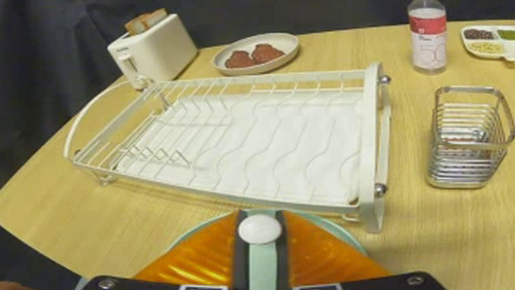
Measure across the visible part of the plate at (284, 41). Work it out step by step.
Physical span ≈ 20.1 cm
Opposite edges: (213, 62), (298, 47)
Span in pixels = sqrt((298 - 213)^2 + (62 - 47)^2) = 86 px
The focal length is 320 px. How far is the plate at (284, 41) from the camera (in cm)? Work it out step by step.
Distance from the camera = focal length * physical span / span in pixels = 320 * 20.1 / 86 = 74.8 cm
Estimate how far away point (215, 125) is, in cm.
51.9
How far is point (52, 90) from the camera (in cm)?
105.8
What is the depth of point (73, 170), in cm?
55.1
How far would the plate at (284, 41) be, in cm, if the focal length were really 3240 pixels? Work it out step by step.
Distance from the camera = focal length * physical span / span in pixels = 3240 * 20.1 / 86 = 757.3 cm
